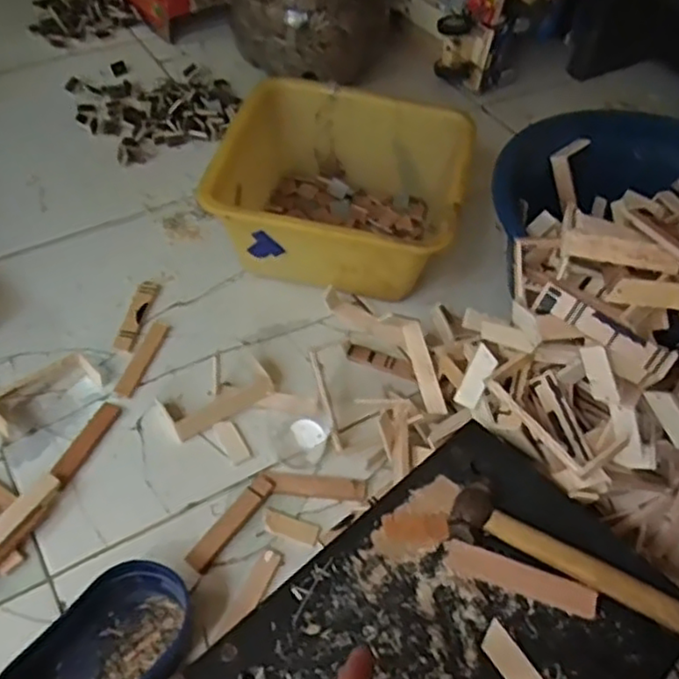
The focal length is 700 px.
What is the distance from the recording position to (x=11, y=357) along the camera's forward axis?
2.341 feet

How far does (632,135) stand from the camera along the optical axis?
0.82m

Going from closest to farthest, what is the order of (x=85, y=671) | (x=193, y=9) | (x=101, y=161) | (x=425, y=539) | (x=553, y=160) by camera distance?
(x=425, y=539) → (x=85, y=671) → (x=553, y=160) → (x=101, y=161) → (x=193, y=9)

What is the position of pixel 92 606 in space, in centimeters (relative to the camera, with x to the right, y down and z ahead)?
(-19.6, 21.2, 55.8)

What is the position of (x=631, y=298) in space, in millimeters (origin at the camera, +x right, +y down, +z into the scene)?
(202, -28, 485)

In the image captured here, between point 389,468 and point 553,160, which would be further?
point 553,160

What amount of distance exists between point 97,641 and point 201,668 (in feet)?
0.55

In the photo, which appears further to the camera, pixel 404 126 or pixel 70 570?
pixel 404 126

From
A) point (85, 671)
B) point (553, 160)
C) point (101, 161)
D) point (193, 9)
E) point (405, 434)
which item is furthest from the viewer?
point (193, 9)

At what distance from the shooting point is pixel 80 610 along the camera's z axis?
555 mm

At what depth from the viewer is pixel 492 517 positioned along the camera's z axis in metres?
0.48

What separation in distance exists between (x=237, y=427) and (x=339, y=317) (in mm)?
180

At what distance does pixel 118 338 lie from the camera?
0.73m

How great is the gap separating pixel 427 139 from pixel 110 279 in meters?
0.41

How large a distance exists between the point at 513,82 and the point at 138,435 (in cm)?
79.9

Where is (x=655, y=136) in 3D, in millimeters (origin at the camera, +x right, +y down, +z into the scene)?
(370, -237, 820)

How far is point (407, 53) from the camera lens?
1.13m

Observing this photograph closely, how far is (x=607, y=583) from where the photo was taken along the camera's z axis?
456mm

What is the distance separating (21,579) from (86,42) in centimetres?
82.2

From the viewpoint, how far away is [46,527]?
1.969 ft

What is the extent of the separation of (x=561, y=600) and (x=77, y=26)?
3.422 ft

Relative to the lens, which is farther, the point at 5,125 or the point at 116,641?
the point at 5,125

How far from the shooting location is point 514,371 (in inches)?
22.49
